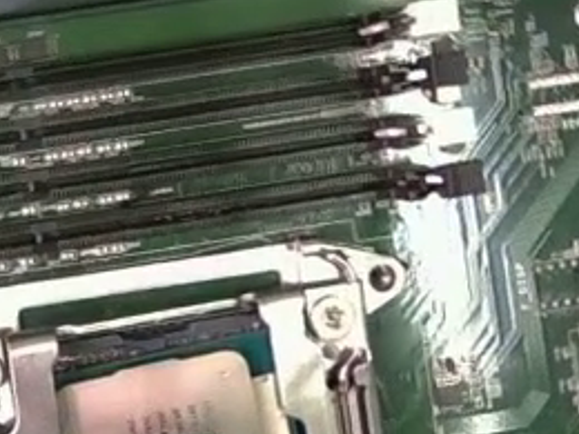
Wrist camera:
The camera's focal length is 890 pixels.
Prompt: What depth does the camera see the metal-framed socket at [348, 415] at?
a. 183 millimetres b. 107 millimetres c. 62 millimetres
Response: a

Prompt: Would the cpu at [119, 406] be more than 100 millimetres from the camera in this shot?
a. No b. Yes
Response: b

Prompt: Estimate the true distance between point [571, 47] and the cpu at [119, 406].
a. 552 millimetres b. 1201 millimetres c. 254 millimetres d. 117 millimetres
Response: d

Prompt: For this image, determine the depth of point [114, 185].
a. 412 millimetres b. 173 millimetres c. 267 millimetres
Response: b

